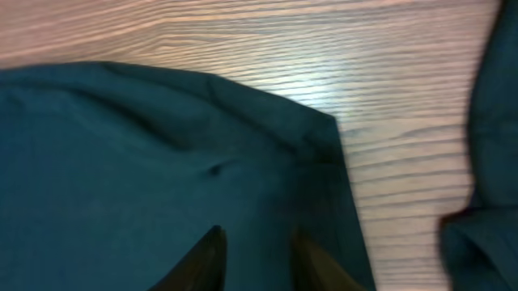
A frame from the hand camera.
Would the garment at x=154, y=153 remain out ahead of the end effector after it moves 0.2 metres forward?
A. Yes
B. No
B
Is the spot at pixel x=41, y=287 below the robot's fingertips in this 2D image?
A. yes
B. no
A
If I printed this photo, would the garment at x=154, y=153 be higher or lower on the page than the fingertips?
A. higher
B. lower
A
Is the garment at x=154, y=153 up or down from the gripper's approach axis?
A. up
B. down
B
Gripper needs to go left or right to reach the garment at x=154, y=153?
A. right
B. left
B
